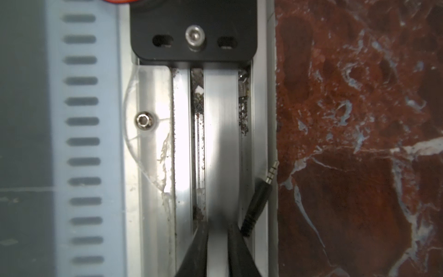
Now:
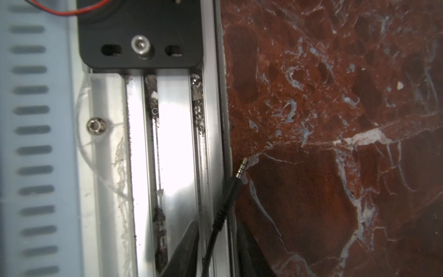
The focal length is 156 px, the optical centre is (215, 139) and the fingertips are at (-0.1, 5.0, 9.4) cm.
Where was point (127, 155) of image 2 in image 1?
[171, 152]
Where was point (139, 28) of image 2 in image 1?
[192, 17]
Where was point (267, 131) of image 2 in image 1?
[318, 134]
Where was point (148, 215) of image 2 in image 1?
[189, 214]
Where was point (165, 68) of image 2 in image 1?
[214, 62]
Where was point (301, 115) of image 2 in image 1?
[356, 119]
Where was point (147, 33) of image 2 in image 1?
[201, 23]
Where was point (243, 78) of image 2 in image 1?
[295, 74]
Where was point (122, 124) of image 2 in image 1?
[168, 119]
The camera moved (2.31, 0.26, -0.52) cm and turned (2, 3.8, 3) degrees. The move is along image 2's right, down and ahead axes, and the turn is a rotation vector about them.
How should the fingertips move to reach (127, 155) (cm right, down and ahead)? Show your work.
Match in image 1: (171, 152)
Lens distortion: small
With the camera's turn undone = (171, 152) rotated by (-2, -3.8, -3) degrees = (160, 160)
Shift in x = 160 - 127 = 33 px
Pixels from centre = 160 - 215 = -55 px
Depth = (focal length · move right - pixels from centre · move ahead) / shift = (156 · 2.31 - (-55) · (-0.52)) / 33 = (360.36 - 28.6) / 33 = 331.76 / 33 = 10.1 cm
Right of the camera = (x - centre x) · depth / focal length = (127 - 215) · 10.1 / 156 = -5.7 cm
Down from the camera = (y - centre y) · depth / focal length = (155 - 139) · 10.1 / 156 = 1.0 cm
From the fingertips = (right, down, depth) - fingertips = (-5.7, 1.0, 10.1) - (-0.1, 5.0, 9.4) = (-5.6, -4.0, 0.7) cm
Between the fingers? no
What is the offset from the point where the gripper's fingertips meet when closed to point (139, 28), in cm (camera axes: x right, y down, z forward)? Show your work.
Match in image 1: (192, 17)
Lens distortion: small
With the camera's turn undone = (192, 17) rotated by (-2, -3.8, -3) degrees = (176, 26)
Shift in x = 176 - 139 = 37 px
Pixels from centre = 176 - 215 = -39 px
Depth = (focal length · move right - pixels from centre · move ahead) / shift = (156 · 2.31 - (-39) · (-0.52)) / 37 = (360.36 - 20.28) / 37 = 340.08 / 37 = 9.2 cm
Right of the camera ≈ -4.5 cm
Down from the camera ≈ -6.2 cm
From the fingertips = (right, down, depth) - fingertips = (-4.5, -6.2, 9.2) - (-0.1, 5.0, 9.4) = (-4.4, -11.2, -0.2) cm
Between the fingers? no
